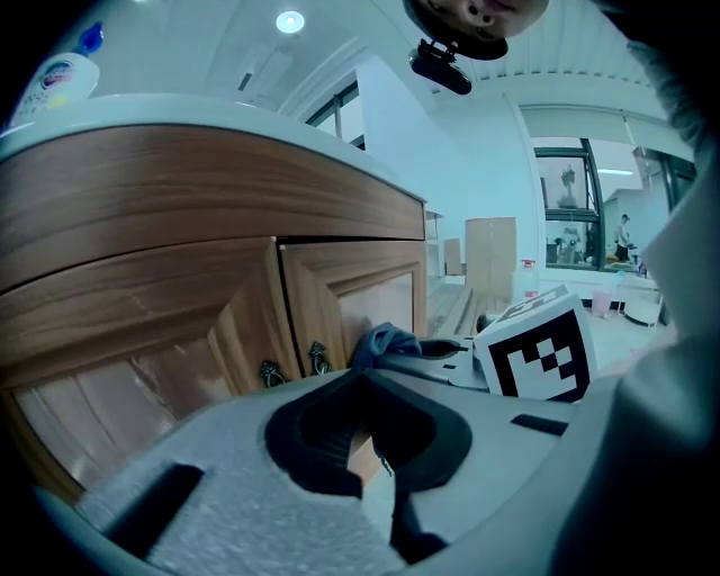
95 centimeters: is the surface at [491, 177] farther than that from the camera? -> yes
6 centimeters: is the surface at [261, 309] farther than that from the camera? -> yes
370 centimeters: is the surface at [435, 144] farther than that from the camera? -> no
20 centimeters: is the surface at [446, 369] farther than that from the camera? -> no
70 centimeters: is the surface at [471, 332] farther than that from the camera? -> yes
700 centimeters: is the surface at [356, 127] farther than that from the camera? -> no
